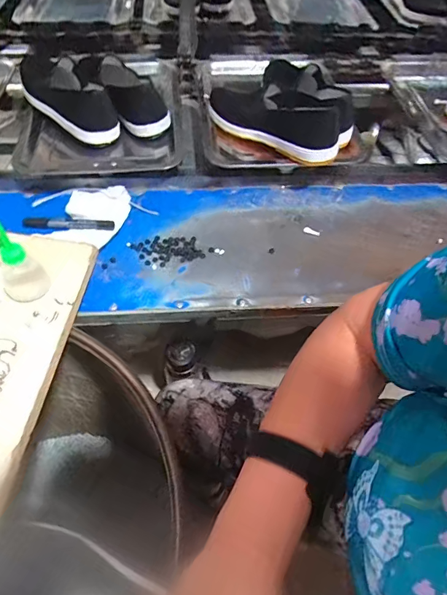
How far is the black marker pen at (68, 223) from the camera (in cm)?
59.9
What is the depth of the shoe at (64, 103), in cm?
67.0
